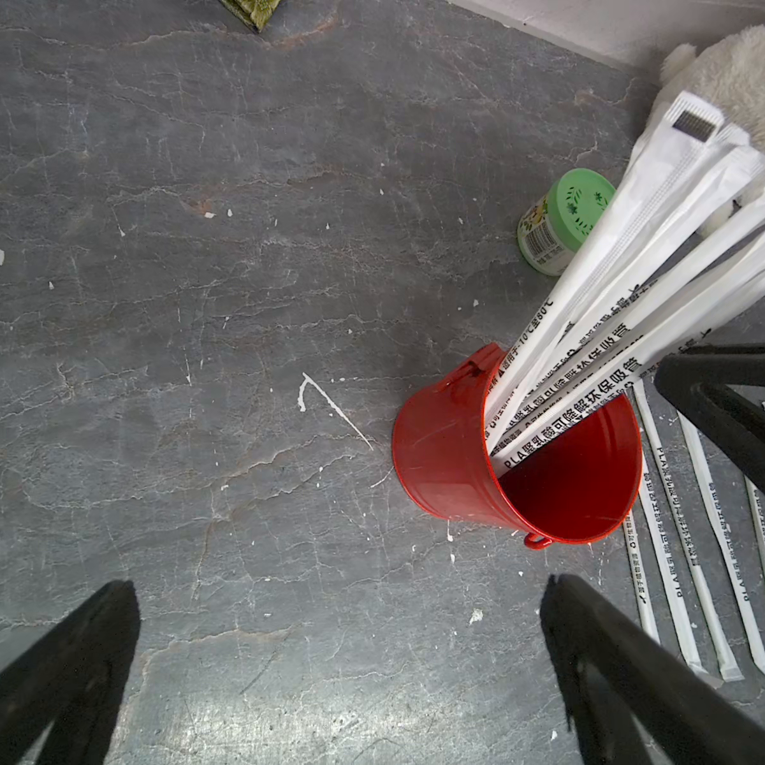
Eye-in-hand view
Question: For the green-lidded jar at <558, 221>, what's the left/right correction for the gripper?
a: right 17 centimeters
b: left 17 centimeters
Answer: a

Question: How far forward must the end effector still travel before its fingertips come level with the green-lidded jar at <558, 221>?
a: 28 centimeters
b: 44 centimeters
c: 107 centimeters
d: 68 centimeters
Answer: a

Question: Check the wrist cam and decide if the hand goes up or down to aim at the green-lidded jar at <558, 221>.
a: down
b: up
Answer: b

